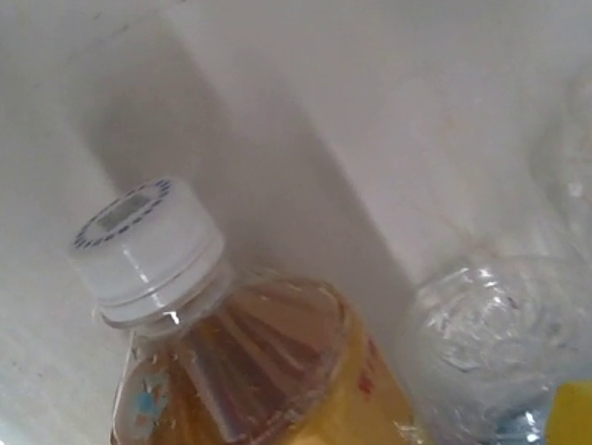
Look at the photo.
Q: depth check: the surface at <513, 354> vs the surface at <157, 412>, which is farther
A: surface at <513, 354>
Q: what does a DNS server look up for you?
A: IP addresses for domain names
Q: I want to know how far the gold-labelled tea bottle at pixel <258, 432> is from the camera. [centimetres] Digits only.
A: 11.7
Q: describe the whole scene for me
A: A capped bottle of amber liquid leans in from the bottom of the frame, lying against a pale, slightly scuffed surface with a broad shadow across it. Crinkly clear plastic that looks like more bottles sits at the right, with a bit of yellow in the lower right corner. The image is a little blurry.
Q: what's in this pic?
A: A close-up of a white-capped bottle of amber drink on a whitish surface, with clear plastic items to its right.
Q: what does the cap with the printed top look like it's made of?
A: White plastic
